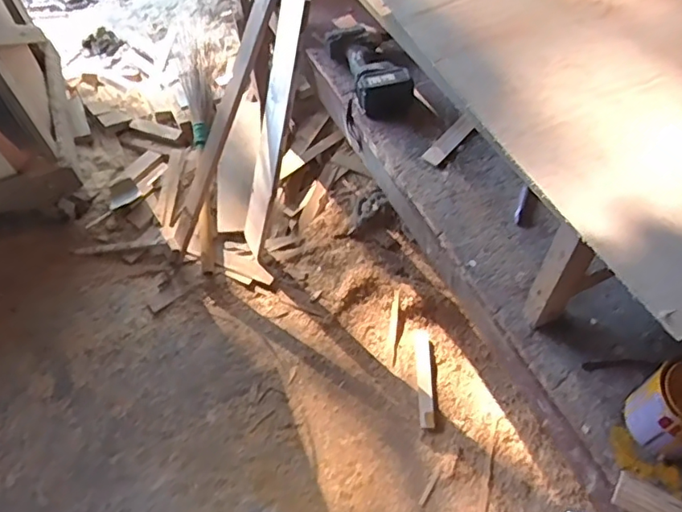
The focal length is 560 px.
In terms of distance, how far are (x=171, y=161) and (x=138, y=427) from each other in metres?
1.035

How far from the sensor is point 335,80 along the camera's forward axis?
1312 mm

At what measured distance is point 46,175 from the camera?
199.8 centimetres

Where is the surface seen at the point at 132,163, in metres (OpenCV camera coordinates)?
(-0.821, -0.364, 2.259)

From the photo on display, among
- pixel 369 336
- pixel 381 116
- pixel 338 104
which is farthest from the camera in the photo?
pixel 369 336

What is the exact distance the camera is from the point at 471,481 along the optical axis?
1.510 m

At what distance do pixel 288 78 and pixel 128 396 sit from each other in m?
1.081

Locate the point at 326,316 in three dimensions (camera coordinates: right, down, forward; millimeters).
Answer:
(-45, 201, 1852)

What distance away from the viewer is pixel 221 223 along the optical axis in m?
2.090

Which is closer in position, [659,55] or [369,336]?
[659,55]

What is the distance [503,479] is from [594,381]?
0.814 m

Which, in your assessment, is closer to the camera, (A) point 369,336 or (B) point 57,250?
(A) point 369,336

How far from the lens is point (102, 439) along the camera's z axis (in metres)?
1.690

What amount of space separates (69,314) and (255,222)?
73.4 centimetres

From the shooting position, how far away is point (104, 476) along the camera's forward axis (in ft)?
5.297

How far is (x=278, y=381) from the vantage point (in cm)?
173.4

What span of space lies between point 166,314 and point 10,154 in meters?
0.709

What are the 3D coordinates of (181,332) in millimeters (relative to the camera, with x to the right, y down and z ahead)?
(-524, 250, 1874)

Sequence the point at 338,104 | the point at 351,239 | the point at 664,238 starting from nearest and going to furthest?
the point at 664,238
the point at 338,104
the point at 351,239

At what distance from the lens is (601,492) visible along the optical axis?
31.71 inches

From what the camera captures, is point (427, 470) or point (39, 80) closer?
point (427, 470)

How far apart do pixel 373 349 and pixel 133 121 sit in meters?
1.456

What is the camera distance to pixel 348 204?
6.837 feet
